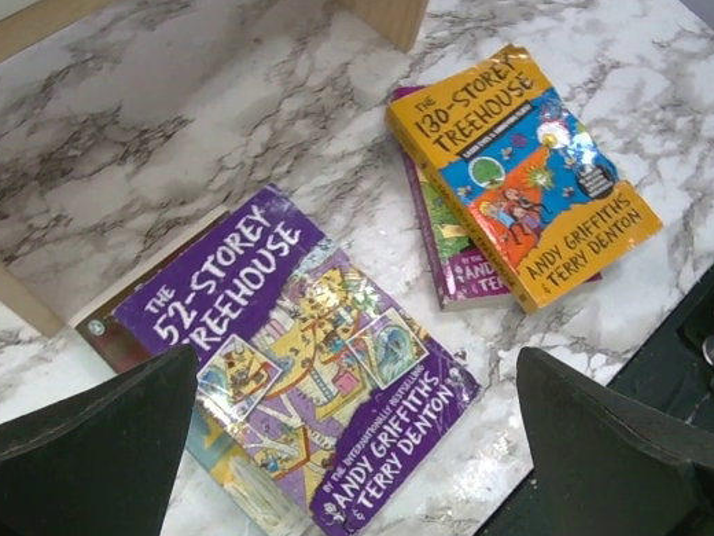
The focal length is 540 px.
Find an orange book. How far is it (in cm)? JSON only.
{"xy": [527, 175], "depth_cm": 42.0}
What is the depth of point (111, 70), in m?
0.438
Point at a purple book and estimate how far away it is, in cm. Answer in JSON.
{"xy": [308, 367], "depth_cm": 33.2}
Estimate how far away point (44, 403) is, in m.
0.338
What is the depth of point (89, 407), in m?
0.098
